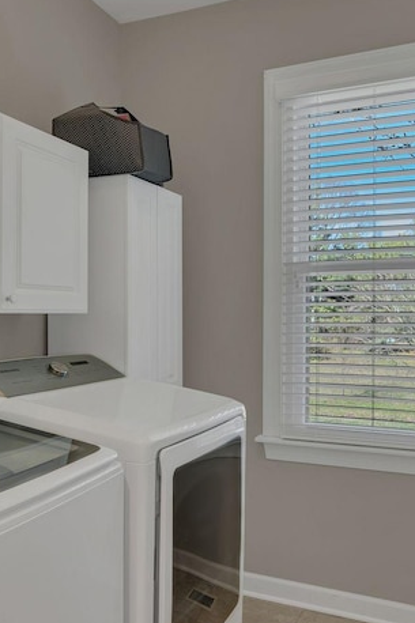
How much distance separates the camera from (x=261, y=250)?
2.71 m

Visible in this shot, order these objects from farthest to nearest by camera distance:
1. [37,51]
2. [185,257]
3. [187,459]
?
[185,257] → [37,51] → [187,459]

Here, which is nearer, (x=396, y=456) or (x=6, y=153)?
(x=6, y=153)

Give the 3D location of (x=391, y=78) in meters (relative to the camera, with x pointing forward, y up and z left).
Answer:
(2.44, 0.95, -0.75)

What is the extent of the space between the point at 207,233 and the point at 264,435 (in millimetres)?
978

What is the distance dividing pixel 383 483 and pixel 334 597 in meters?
0.56

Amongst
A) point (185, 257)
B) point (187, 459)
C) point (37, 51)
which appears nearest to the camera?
point (187, 459)

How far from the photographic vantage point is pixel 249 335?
8.96 feet

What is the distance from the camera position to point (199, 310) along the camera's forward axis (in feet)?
9.33

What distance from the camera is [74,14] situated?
2662mm

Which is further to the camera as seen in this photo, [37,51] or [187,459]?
[37,51]

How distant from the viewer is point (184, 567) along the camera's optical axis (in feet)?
5.37

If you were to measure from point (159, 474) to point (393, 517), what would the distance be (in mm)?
1395

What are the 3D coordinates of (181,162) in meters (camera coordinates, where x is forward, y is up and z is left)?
(2.88, 0.72, 0.12)

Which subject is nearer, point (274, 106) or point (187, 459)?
point (187, 459)

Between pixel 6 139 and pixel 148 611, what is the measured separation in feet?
4.66

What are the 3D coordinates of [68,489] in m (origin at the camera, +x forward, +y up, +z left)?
(1.21, -0.36, 0.28)

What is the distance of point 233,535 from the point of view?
1.98 m

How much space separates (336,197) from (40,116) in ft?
4.20

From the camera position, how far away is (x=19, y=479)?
117cm

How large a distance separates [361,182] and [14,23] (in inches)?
59.6

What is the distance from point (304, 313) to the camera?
104 inches

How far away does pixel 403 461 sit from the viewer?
2429 millimetres
